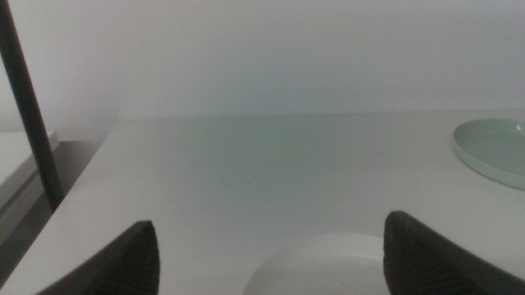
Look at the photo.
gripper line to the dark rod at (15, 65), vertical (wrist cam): Up by 1.2 cm
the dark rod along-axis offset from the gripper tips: 30.0 cm
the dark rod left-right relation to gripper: Left
